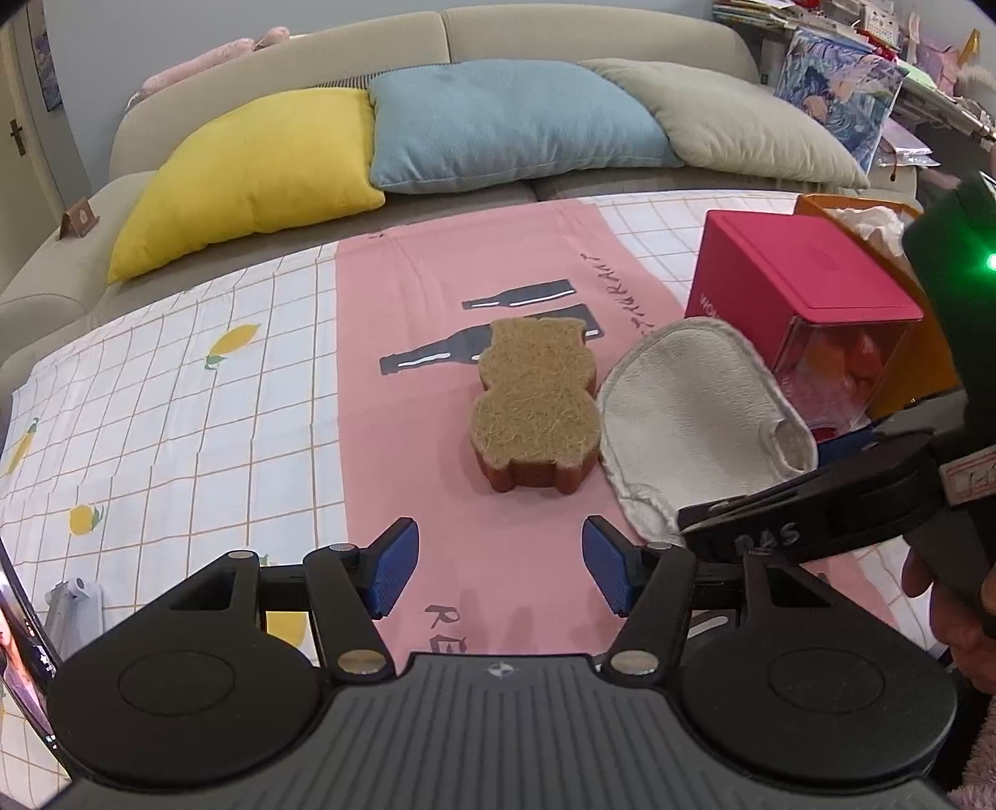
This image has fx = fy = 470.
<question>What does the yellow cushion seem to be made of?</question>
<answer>Soft fabric</answer>
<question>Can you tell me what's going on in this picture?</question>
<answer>A gripper points at a cloth-covered surface holding a brown sponge-like block, a pale cloth mitt and a pink box, with a sofa and cushions behind and another gripper-like device held in a hand at the right.</answer>
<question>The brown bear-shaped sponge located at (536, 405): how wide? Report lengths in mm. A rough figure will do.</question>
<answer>71 millimeters</answer>
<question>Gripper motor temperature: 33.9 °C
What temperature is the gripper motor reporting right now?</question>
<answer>The gripper motor is reporting 33.9 °C.</answer>
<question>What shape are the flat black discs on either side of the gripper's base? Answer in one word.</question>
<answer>Round</answer>
